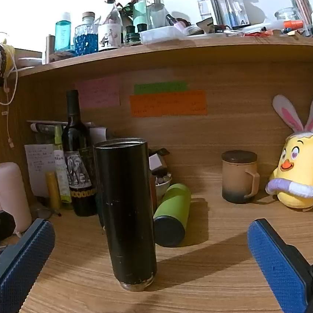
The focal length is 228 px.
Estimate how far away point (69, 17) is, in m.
0.503
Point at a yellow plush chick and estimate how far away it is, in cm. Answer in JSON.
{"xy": [302, 166], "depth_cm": 40.5}
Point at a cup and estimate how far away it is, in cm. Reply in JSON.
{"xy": [126, 213], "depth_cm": 25.1}
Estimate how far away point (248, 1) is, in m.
0.477
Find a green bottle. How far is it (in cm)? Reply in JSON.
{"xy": [172, 214], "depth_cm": 38.3}
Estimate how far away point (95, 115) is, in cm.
66.9
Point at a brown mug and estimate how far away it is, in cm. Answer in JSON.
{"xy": [240, 176], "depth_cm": 50.1}
